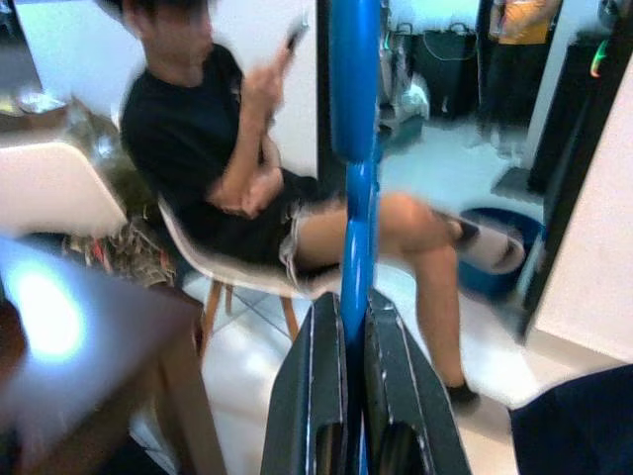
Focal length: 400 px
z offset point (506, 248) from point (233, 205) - 13.8 cm
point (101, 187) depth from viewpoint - 85.0 cm
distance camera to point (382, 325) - 8.8 cm
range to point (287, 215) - 90.1 cm
